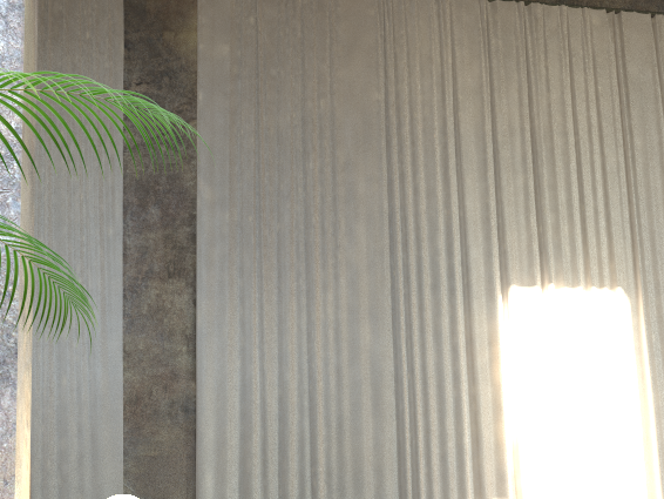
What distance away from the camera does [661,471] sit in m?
13.5

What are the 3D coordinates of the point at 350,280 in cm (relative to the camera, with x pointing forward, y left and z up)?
(1356, -24, -41)

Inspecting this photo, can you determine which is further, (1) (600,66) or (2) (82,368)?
(1) (600,66)

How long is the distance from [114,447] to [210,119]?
4456mm

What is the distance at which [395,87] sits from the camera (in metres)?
14.5

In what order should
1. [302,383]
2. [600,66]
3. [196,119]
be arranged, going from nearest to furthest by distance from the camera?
1. [302,383]
2. [196,119]
3. [600,66]

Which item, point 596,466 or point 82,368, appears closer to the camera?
point 82,368

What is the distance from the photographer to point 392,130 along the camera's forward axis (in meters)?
14.2

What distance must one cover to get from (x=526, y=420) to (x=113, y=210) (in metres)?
6.00

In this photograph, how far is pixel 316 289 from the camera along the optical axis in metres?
13.4

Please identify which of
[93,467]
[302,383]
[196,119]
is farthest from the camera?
[196,119]

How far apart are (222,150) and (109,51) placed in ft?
6.33

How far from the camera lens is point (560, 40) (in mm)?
15195

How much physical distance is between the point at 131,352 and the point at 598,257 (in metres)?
6.49

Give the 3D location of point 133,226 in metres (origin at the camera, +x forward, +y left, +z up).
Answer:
(13.41, 2.54, 0.28)

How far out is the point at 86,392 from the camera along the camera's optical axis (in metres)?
12.5

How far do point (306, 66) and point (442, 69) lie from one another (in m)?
1.93

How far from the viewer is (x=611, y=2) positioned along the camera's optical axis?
15.8 m

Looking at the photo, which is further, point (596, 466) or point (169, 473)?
point (596, 466)

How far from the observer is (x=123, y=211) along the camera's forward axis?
13.4m

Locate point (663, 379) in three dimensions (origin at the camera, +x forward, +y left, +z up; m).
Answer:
(14.01, -4.59, -1.79)

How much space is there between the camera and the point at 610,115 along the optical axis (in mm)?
15025

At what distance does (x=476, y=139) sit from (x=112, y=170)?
16.3 ft
